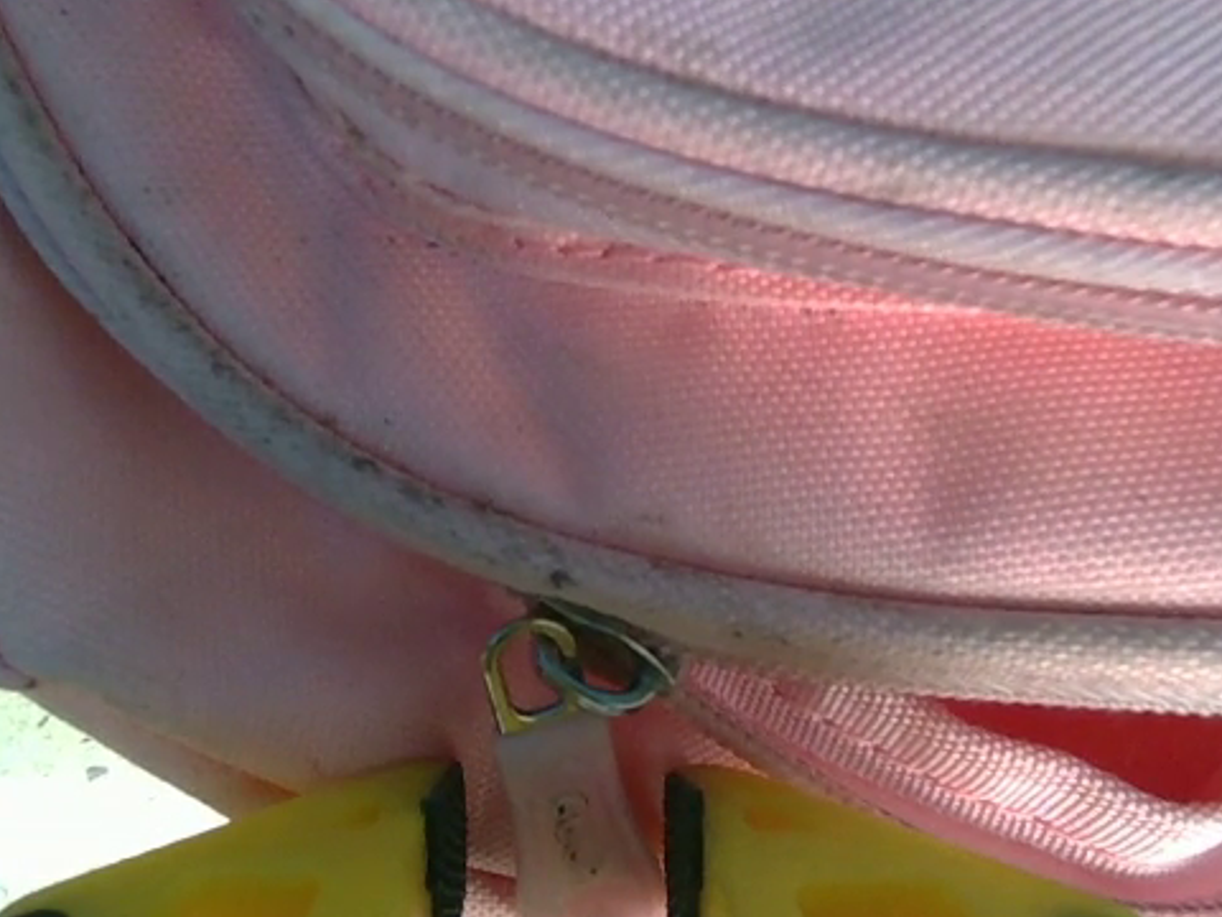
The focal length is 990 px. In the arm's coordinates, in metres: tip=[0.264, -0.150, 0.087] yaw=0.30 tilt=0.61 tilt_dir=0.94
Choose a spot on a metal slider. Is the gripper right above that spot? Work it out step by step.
Metal slider: at (574, 666)
Going straight down, the gripper lands at: (560, 813)
Error right in the picture ≈ -0.005 m
Error up in the picture ≈ 0.018 m
Picture right, in the arm's axes = (cos(yaw), sin(yaw)) = (cos(0.30), sin(0.30)) = (0.955, 0.296)
Picture up, in the arm's axes = (-sin(yaw), cos(yaw)) = (-0.296, 0.955)
Move = error right × picture right + error up × picture up = -0.005 × (0.955, 0.296) + 0.018 × (-0.296, 0.955) = (-0.010, 0.016) m
Goal = tip + move = (0.264, -0.150) + (-0.010, 0.016) = (0.254, -0.134) m
Distance to move = √((-0.010)² + 0.016²) = 0.019 m
Lined up (within 0.02 m)? 0.019 < 0.02, so yes
